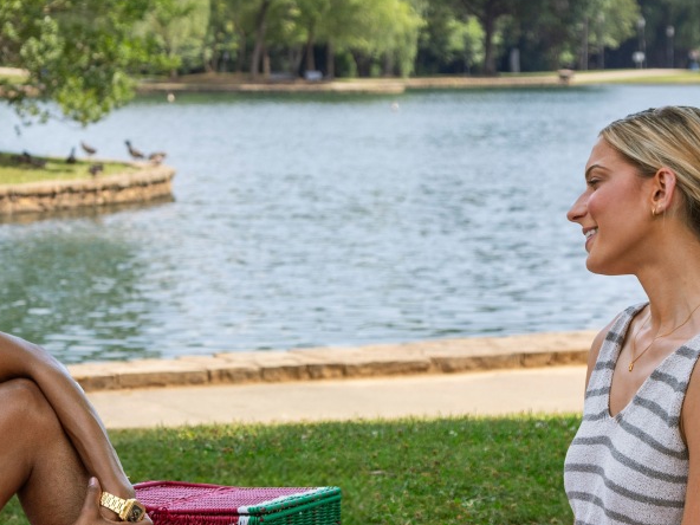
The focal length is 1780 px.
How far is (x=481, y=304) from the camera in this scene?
16.9 metres

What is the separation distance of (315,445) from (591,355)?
13.6ft

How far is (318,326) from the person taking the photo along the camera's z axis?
15349 millimetres

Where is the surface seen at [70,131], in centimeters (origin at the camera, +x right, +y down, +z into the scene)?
(-704, -329, 4445)

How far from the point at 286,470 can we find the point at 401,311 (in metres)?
9.90

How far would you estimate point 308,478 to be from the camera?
20.9ft

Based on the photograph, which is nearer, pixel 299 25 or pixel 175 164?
pixel 175 164

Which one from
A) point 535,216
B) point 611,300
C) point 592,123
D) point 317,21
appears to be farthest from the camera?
point 317,21

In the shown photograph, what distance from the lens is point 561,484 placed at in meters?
6.27

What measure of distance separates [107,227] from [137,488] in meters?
20.0

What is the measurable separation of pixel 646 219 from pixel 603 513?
45 centimetres

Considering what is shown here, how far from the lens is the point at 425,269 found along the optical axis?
64.8 ft

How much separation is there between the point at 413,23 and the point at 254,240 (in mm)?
54842

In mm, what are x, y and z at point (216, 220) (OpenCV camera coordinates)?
(-1856, -585, 24755)

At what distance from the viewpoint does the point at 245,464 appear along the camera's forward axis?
6616mm

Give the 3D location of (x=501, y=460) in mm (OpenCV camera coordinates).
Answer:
(547, 719, 6556)

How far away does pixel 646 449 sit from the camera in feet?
8.62

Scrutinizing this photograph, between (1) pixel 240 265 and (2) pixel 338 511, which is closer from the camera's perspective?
(2) pixel 338 511

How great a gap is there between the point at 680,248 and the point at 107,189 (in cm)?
2495

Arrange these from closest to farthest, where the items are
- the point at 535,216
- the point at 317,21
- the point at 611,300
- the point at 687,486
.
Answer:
the point at 687,486 < the point at 611,300 < the point at 535,216 < the point at 317,21

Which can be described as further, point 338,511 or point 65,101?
point 65,101

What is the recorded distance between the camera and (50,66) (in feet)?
96.2

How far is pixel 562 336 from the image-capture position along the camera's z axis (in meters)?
11.1
